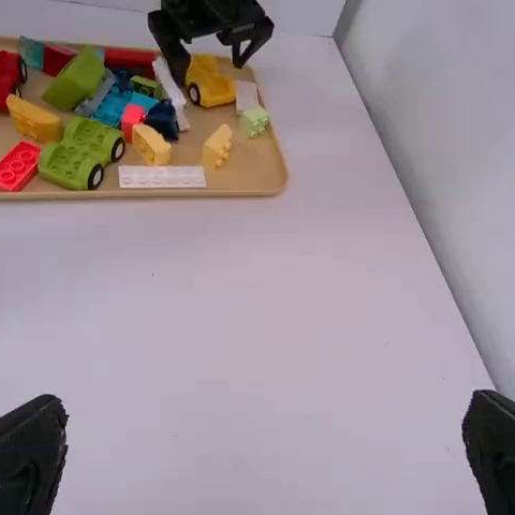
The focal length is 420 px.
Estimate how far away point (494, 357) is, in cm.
48.3
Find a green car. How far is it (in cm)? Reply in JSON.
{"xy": [74, 161], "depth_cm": 43.7}
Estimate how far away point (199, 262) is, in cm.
44.3
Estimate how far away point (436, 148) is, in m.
0.564
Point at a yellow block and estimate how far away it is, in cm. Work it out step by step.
Location: (35, 122)
Endpoints: (26, 134), (39, 107)
Apparent size = √((39 − 26)² + (134 − 107)²) = 30 px
Physical size ≈ 3.4 cm
Depth = focal length × physical size ÷ apparent size = 420 × 3.4 ÷ 30 = 47.6 cm
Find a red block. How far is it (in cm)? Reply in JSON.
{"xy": [17, 166], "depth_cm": 43.2}
